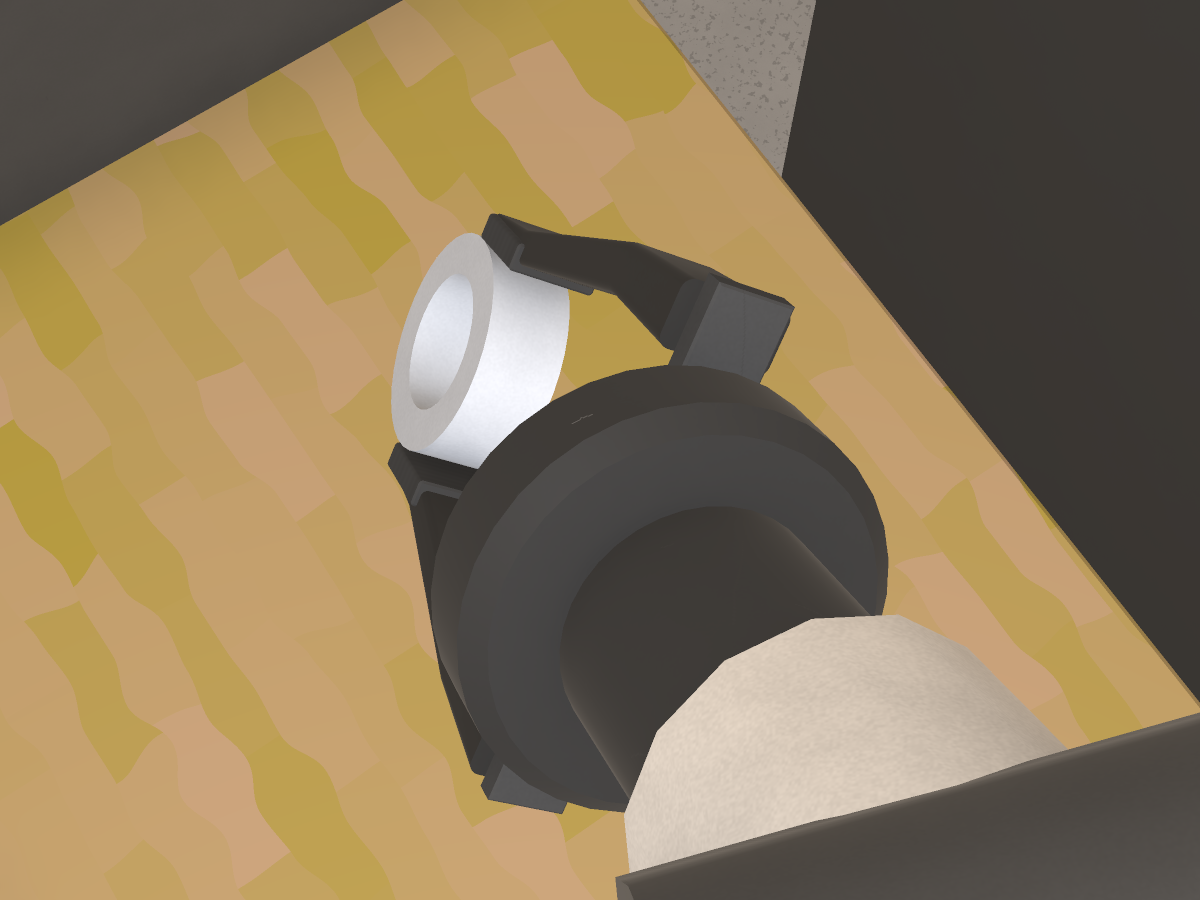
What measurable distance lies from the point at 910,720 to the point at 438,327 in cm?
23.5

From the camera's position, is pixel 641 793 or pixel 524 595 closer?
pixel 641 793

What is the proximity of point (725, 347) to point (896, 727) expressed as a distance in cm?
11.3

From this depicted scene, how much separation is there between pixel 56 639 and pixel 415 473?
0.926 feet

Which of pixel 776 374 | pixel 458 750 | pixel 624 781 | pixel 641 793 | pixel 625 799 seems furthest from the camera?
pixel 776 374

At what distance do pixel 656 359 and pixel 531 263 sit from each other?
0.997ft

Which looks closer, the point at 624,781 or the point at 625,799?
the point at 624,781

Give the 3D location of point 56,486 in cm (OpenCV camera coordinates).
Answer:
(-18.7, 1.3, 72.6)

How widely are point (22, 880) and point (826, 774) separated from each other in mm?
465

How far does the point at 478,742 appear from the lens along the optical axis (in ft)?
1.32

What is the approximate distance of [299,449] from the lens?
732 mm

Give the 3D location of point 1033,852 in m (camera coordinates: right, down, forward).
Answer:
(0.049, 0.046, 0.240)

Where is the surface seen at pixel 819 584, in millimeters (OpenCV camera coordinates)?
(35, 21, 335)

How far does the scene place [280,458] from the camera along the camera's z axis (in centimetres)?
73.1

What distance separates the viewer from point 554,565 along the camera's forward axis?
35.4 cm

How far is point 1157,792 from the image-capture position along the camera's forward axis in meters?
0.25

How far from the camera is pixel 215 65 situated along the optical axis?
0.76 m

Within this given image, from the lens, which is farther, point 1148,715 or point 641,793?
point 1148,715

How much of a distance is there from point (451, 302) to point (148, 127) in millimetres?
316

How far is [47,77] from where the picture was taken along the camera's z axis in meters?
0.71

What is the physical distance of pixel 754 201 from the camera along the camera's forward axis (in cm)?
76.9

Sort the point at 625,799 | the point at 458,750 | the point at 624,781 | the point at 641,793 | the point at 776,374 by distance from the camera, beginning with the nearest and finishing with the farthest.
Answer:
1. the point at 641,793
2. the point at 624,781
3. the point at 625,799
4. the point at 458,750
5. the point at 776,374

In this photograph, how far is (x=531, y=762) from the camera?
0.37m
